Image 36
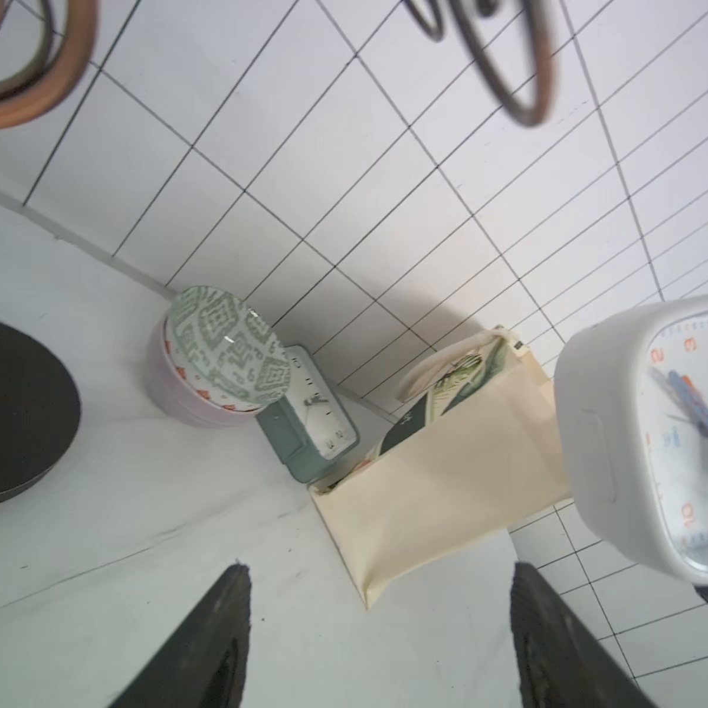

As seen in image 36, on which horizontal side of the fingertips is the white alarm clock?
right
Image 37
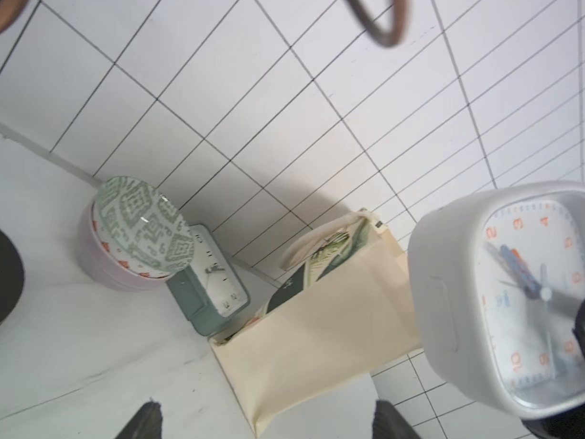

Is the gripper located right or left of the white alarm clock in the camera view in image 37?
left
